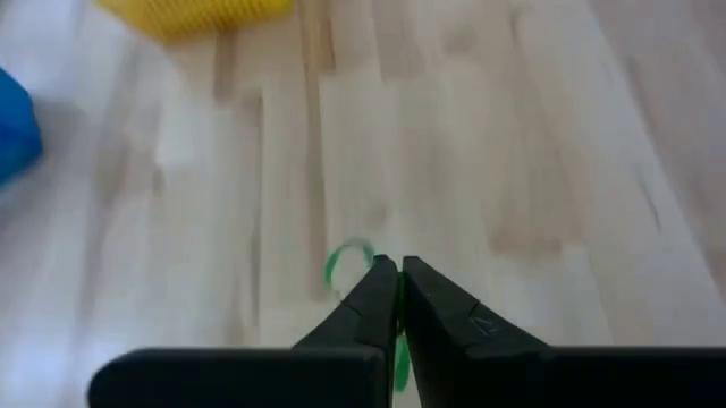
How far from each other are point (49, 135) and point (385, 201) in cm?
30.7

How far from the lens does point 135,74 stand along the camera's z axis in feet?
1.028

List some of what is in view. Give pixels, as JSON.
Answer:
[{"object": "green rubber band", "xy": [340, 263]}]

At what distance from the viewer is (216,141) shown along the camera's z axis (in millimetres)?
261

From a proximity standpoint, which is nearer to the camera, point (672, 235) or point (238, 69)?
point (672, 235)

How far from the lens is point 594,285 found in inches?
6.62

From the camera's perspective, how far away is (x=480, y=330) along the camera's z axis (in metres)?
0.063

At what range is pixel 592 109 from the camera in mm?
199

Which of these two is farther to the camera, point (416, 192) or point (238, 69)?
point (238, 69)

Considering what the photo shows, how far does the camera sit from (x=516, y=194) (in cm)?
19.3

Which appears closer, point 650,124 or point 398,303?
point 398,303

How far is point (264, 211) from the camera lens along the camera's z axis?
0.229 m

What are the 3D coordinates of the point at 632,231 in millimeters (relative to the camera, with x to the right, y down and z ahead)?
(126, 11, 172)

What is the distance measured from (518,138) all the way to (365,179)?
0.089 m

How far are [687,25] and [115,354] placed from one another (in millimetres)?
382

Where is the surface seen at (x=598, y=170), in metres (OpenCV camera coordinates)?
(0.119, -0.019, 0.187)

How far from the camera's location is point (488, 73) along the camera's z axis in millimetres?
225

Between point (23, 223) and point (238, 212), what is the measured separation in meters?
0.190
